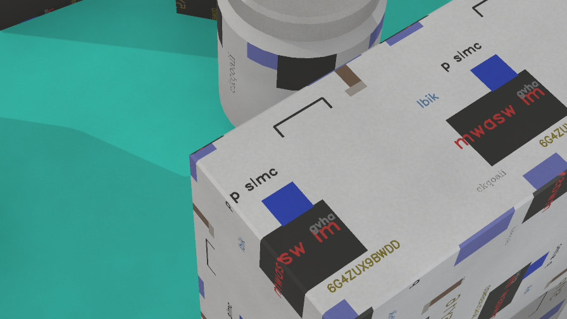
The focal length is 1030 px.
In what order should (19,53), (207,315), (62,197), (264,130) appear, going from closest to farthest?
(264,130), (207,315), (62,197), (19,53)

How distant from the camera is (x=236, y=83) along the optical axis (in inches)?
18.18

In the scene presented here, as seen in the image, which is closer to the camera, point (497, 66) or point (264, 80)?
point (497, 66)

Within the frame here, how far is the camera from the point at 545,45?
27.6 centimetres

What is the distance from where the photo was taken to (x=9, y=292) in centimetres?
44.8

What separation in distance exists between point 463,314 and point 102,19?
11.93 inches

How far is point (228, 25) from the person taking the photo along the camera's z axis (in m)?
0.435

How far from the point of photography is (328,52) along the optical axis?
42.8 centimetres

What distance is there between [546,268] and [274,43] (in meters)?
0.159

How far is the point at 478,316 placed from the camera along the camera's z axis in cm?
30.9

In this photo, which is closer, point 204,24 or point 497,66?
point 497,66

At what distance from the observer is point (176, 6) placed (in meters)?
0.532

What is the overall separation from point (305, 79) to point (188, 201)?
8.4 centimetres

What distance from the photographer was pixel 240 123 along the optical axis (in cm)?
48.4

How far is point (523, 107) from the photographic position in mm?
265

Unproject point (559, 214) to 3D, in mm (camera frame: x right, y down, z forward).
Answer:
(75, 15, 282)

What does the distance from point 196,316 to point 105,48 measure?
0.156m

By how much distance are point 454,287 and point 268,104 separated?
208 millimetres

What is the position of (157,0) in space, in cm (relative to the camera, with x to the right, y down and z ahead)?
(-6.6, -8.4, 54.2)

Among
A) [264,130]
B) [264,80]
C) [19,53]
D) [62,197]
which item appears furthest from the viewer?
[19,53]

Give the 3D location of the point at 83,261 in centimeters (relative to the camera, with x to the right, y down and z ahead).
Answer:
(-8.9, 4.5, 45.7)

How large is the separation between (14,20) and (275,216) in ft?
1.061
